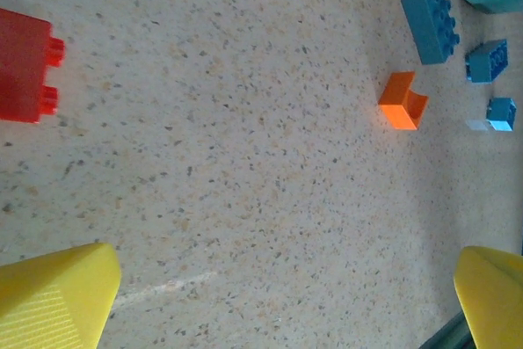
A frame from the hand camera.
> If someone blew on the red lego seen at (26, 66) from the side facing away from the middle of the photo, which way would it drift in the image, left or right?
right
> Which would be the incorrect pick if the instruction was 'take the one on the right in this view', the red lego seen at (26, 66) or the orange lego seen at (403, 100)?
the red lego
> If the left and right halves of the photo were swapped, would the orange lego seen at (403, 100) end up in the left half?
yes
